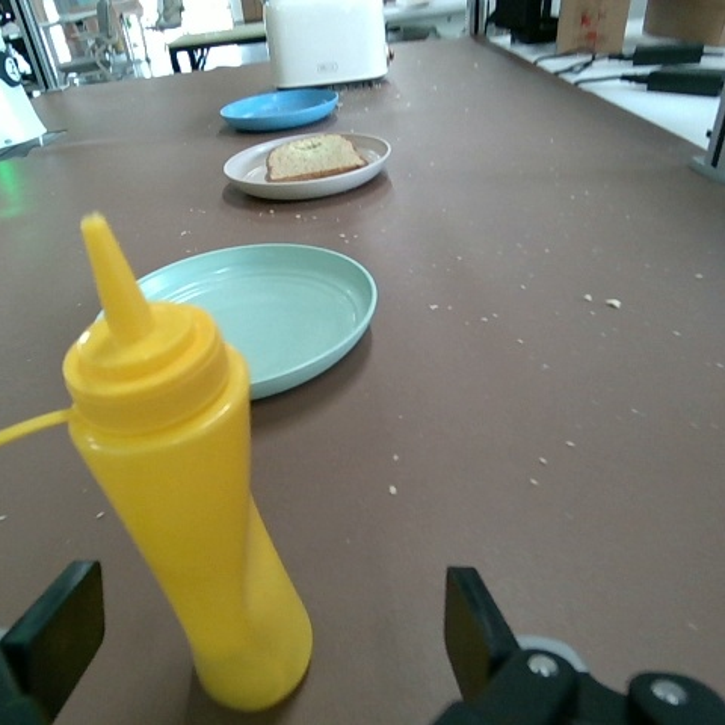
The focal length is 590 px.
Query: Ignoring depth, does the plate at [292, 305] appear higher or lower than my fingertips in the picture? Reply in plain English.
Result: The plate at [292, 305] is higher in the picture.
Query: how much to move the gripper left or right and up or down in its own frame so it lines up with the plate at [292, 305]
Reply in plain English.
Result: To line the gripper up with the plate at [292, 305] in its own frame, it should move 6 mm left and 72 mm up.
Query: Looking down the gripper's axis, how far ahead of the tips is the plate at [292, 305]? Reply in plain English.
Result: To be level with the plate at [292, 305], the gripper must still advance 285 mm.
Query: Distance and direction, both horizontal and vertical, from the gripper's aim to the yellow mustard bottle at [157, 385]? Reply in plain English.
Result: To center the yellow mustard bottle on the tool axis, the gripper moves 25 mm left and 59 mm up.
